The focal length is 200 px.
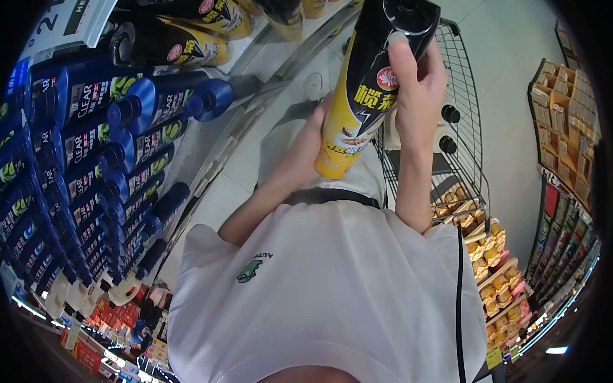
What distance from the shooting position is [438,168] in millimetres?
837

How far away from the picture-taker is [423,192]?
0.242 meters

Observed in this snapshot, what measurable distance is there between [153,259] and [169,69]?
0.801m

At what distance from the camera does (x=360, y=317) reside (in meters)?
0.165

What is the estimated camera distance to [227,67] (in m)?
0.360

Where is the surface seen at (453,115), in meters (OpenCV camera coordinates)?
(0.487, -0.248, 0.503)

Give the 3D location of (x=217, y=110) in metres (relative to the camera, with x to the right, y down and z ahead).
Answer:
(-0.148, -0.136, 0.299)

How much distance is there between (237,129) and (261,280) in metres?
0.768

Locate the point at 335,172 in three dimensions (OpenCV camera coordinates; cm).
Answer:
(4.6, -2.9, 31.5)

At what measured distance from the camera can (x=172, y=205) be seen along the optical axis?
517 millimetres

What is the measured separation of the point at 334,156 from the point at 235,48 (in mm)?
322

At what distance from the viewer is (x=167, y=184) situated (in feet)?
1.690

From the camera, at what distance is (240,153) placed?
53.42 inches

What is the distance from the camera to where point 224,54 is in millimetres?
311

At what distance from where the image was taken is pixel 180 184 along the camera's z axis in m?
0.592
